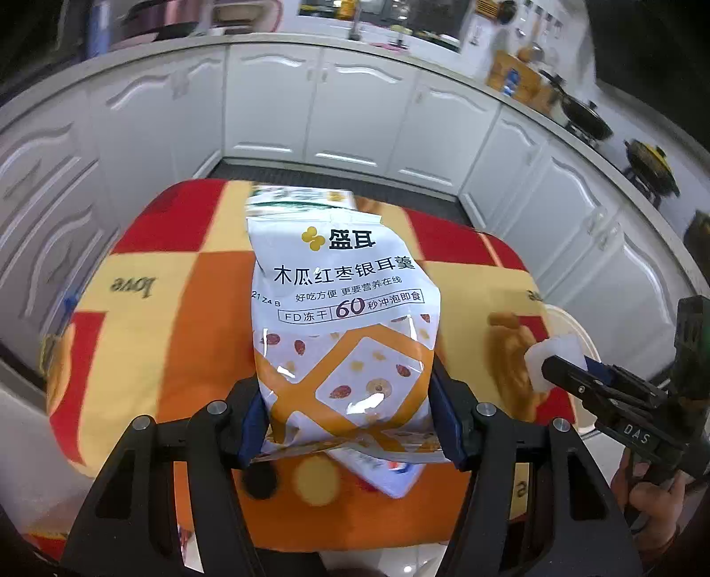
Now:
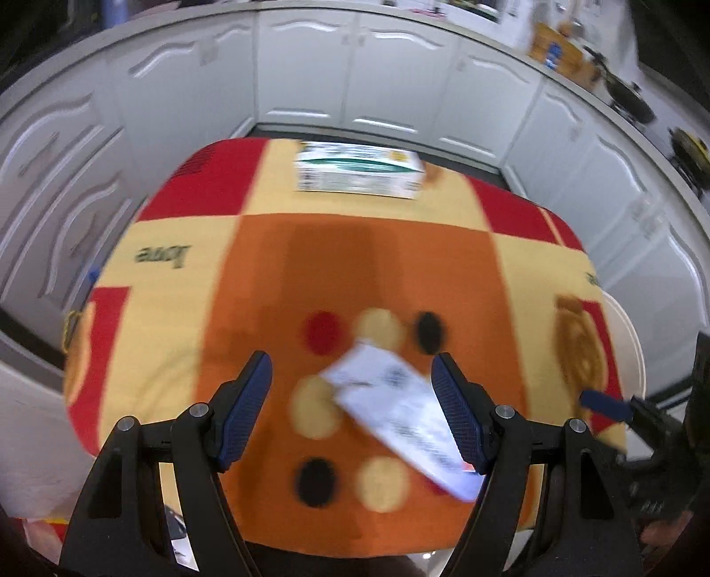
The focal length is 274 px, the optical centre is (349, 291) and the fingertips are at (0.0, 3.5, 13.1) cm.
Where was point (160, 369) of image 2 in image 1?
[131, 386]
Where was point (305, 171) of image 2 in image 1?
[254, 213]
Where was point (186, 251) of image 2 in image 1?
[153, 283]
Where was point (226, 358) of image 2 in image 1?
[186, 376]
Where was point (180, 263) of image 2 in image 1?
[148, 293]
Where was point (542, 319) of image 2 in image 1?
[476, 336]
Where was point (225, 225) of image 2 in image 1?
[186, 260]
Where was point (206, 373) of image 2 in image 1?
[169, 388]
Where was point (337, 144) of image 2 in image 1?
[282, 187]
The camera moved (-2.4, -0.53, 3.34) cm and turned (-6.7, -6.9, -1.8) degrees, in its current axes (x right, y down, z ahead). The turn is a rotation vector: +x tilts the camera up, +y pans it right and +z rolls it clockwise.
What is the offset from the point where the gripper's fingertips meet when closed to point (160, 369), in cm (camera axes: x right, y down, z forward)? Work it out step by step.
Match in image 1: (131, 386)
Lens distortion: too large to triangulate
Depth by eye ≈ 15.1 cm
Right of the camera ≈ -13.2 cm
Down from the camera ≈ 5.4 cm
Offset = (right, down, depth) - fingertips = (-13.2, 5.4, 15.1) - (0.0, 3.5, 13.1) = (-13.2, 1.9, 2.0) cm
Would the fingertips close on that exact spot? no
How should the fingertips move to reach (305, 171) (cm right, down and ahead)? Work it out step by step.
Match in image 1: (254, 213)
Lens distortion: too large to triangulate
Depth by eye ≈ 23.0 cm
Right of the camera ≈ -4.0 cm
Down from the camera ≈ -11.0 cm
Offset = (right, down, depth) - fingertips = (-4.0, -11.0, 23.0) - (0.0, 3.5, 13.1) = (-4.0, -14.5, 9.9) cm
Would the fingertips close on that exact spot? no
